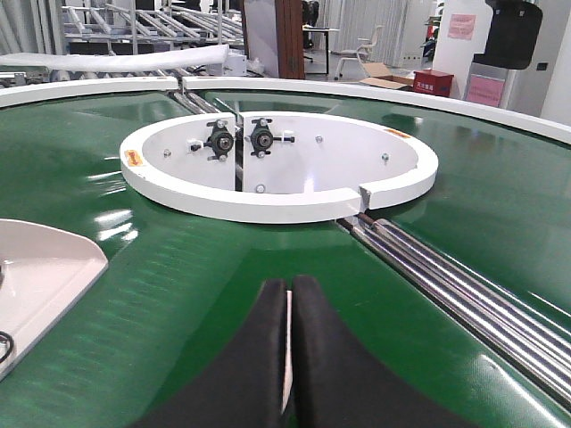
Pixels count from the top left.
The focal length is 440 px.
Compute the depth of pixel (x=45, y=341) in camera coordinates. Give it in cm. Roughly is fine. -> 42 cm
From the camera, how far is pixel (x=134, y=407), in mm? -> 368 mm
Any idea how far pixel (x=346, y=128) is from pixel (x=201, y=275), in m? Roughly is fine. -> 0.72 m
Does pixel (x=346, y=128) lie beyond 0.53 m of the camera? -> yes
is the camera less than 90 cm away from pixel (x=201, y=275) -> yes
